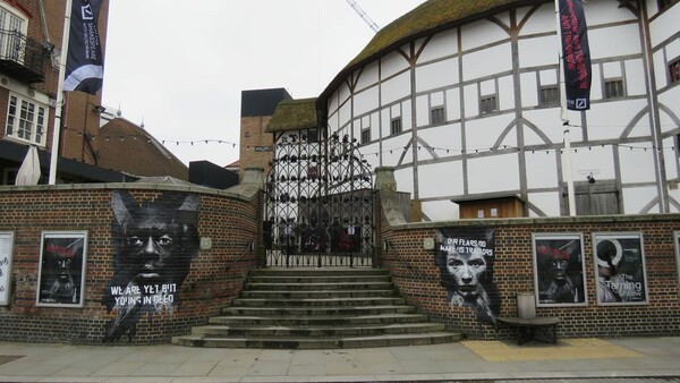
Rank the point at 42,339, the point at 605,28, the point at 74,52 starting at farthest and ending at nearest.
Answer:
the point at 605,28 → the point at 74,52 → the point at 42,339

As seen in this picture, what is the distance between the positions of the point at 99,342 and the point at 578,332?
938 centimetres

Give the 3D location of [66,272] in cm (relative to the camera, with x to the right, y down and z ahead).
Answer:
(-542, 161, 909)

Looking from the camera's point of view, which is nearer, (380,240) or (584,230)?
(584,230)

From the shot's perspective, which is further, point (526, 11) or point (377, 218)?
point (526, 11)

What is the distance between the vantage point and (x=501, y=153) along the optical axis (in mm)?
16391

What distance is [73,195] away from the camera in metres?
9.31

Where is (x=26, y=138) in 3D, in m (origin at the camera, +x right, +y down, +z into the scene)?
(-11.87, -2.00, 17.39)

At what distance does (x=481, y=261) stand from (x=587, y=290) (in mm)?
2176

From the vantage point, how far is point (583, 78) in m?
10.6

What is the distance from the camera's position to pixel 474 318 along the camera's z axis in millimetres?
9320

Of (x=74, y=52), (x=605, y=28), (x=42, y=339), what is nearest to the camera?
(x=42, y=339)

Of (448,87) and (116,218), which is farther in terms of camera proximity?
(448,87)

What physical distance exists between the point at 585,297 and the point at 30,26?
68.3 feet

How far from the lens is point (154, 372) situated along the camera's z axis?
7008 millimetres

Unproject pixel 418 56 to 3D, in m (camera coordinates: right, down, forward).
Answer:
(3.25, -5.59, 18.95)

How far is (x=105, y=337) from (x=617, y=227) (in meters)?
10.4

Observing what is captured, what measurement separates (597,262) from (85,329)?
33.6ft

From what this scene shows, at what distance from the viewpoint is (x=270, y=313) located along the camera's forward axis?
9.73m

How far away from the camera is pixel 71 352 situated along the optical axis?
820 centimetres

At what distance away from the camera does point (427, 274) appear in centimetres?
992

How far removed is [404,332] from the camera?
30.3 ft

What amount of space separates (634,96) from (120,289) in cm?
1632
